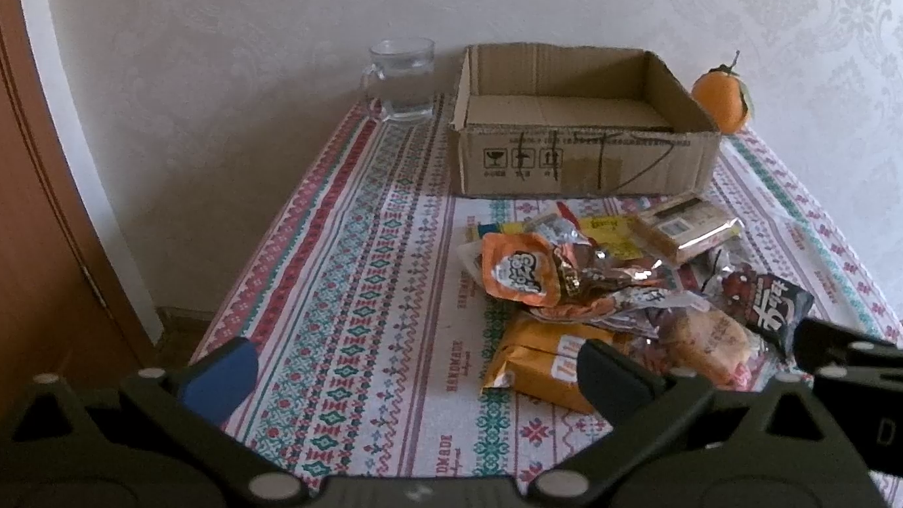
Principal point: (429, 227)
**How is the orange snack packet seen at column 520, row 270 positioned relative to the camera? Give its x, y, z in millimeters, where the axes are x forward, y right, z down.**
(327, 70, 29)

